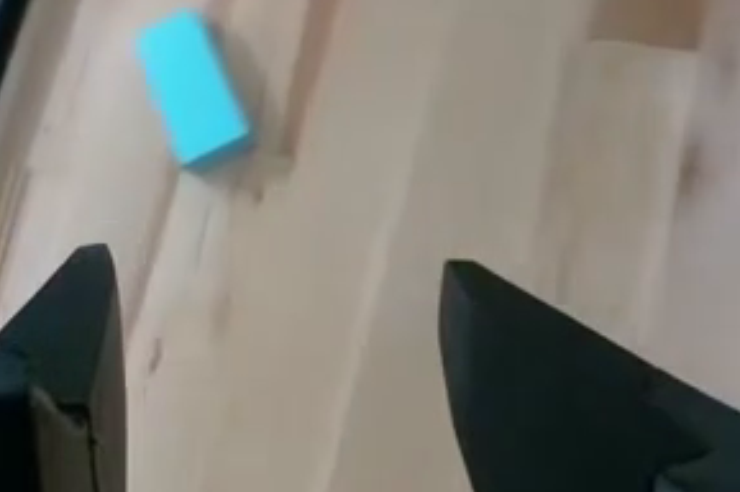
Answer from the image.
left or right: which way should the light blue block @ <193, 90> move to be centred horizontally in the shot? Right
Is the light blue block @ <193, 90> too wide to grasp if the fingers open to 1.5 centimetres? Yes
